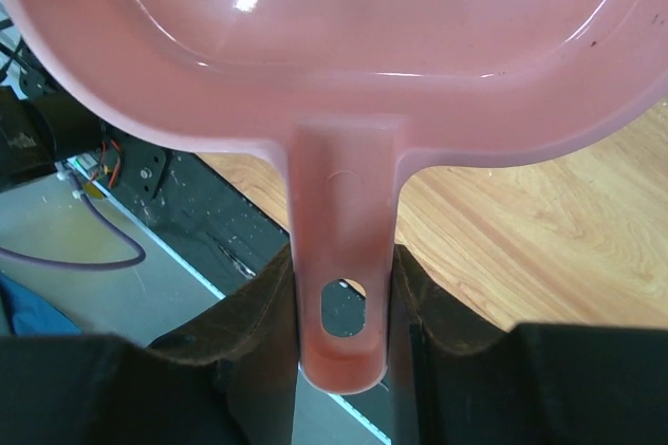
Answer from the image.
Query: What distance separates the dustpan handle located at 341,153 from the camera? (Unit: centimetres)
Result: around 11.2 centimetres
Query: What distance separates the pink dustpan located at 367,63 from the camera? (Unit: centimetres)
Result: around 12.1 centimetres
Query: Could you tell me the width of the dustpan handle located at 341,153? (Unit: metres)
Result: around 0.026 metres
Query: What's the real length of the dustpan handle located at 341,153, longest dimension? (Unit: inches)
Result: around 2.9 inches
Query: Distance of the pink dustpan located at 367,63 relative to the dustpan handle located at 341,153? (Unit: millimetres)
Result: around 27 millimetres
